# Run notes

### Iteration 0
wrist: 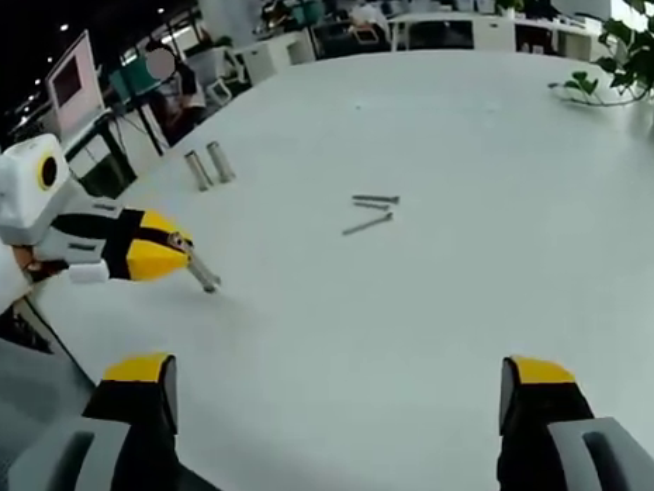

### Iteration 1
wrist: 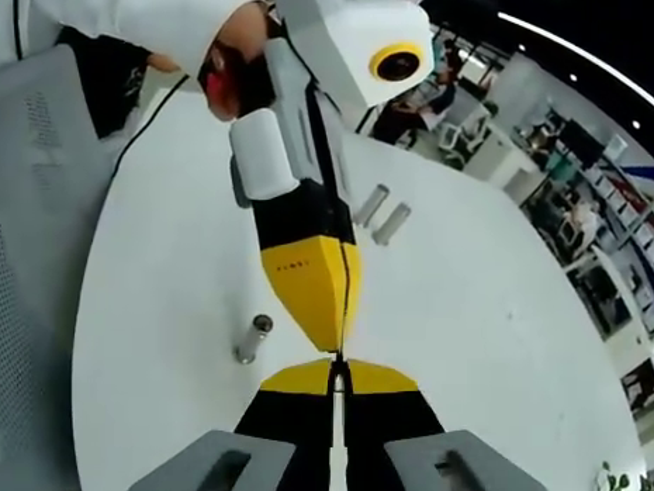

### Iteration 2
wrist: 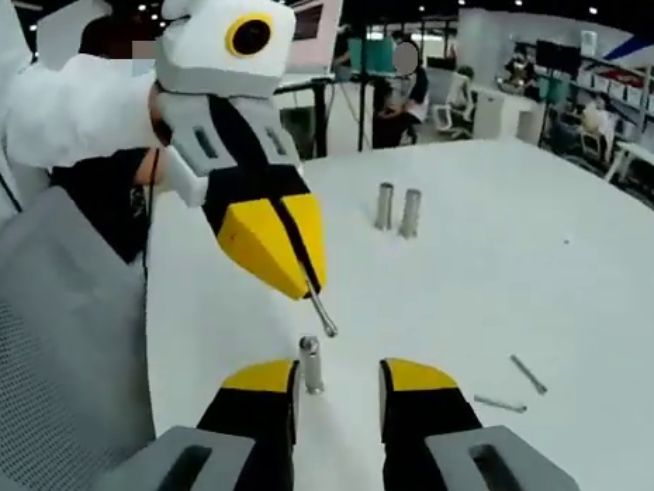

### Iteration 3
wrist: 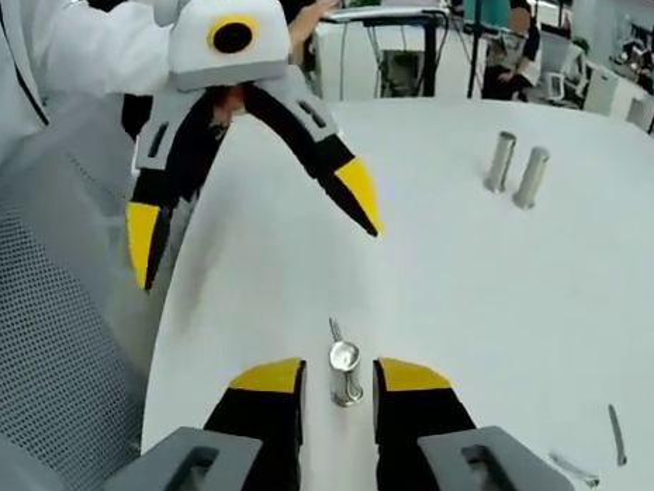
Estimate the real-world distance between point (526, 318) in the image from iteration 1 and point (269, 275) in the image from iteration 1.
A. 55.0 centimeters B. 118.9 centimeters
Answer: A. 55.0 centimeters
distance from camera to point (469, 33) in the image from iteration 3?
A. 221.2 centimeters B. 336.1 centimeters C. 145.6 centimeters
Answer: C. 145.6 centimeters
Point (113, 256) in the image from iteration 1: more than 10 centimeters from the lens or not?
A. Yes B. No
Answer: A. Yes
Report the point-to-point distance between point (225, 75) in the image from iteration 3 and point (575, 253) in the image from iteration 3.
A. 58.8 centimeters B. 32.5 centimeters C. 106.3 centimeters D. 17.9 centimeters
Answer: B. 32.5 centimeters
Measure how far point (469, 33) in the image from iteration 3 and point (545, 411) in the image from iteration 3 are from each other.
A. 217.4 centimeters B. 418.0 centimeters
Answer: A. 217.4 centimeters
